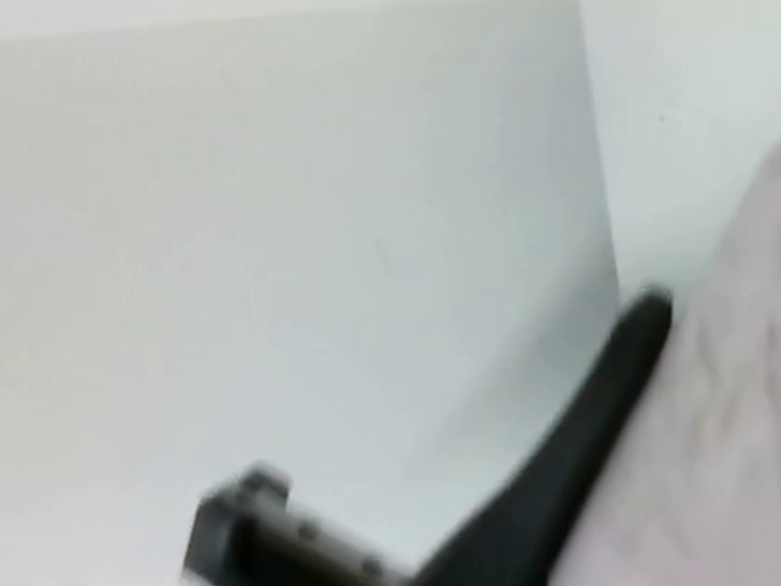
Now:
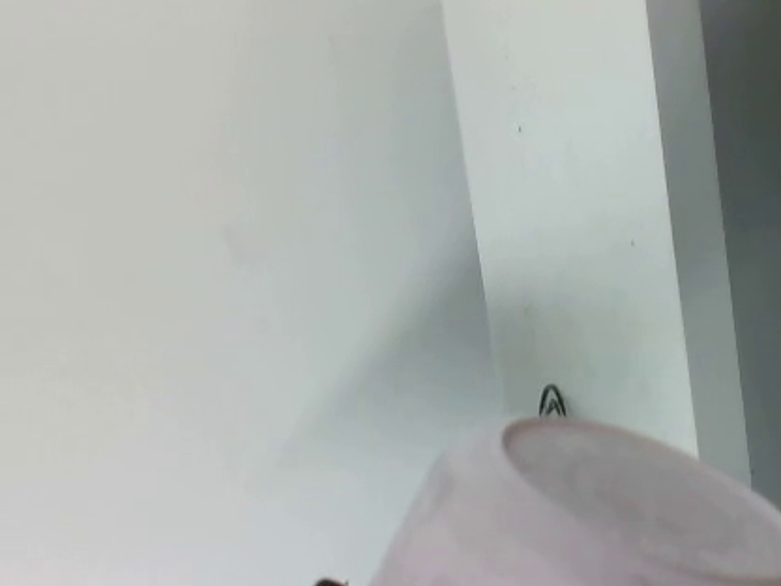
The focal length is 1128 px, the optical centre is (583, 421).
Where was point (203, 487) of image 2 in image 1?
[352, 476]
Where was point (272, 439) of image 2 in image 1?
[416, 431]
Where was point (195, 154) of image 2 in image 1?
[348, 162]
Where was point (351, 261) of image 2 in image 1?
[490, 261]
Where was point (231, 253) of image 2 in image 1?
[379, 254]
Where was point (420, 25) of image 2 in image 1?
[556, 35]
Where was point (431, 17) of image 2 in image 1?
[567, 28]
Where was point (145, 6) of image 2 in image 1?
[303, 24]
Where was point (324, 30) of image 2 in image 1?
[467, 43]
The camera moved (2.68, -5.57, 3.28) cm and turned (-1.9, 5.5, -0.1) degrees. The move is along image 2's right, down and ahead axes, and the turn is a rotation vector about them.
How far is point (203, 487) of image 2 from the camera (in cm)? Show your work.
In image 1: (352, 476)
Lens distortion: small
Without the rotation = (352, 476) rotated by (1.9, -5.5, 0.1) degrees = (237, 439)
Disparity in y = 439 - 487 = -48 px
Pixels from centre = 439 - 421 = 18 px
Depth = (focal length × move down - pixels from centre × move ahead) / disparity = (1128 × (-5.57) - 18 × 3.28) / (-48) = (-6282.96 - 59.04) / (-48) = -6342 / (-48) = 132.1 cm
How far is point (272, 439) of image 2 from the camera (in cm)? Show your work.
In image 1: (416, 431)
Lens distortion: small
Without the rotation = (416, 431) rotated by (1.9, -5.5, 0.1) degrees = (303, 393)
Disparity in y = 393 - 439 = -46 px
Pixels from centre = 393 - 421 = -28 px
Depth = (focal length × move down - pixels from centre × move ahead) / disparity = (1128 × (-5.57) - (-28) × 3.28) / (-46) = (-6282.96 - (-91.84)) / (-46) = -6191.12 / (-46) = 134.6 cm
